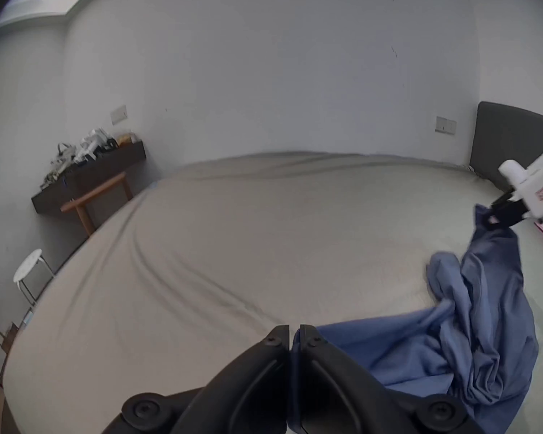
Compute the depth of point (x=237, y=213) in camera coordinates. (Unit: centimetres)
59.0 cm, roughly.
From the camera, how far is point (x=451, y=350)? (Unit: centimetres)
Around 14.7 cm.
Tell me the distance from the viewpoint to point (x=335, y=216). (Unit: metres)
The depth is 0.524 m.
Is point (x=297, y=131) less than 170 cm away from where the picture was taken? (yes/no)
yes
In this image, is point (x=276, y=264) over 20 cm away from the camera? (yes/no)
yes
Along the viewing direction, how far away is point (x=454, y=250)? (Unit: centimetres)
I'd estimate 34.4 cm.
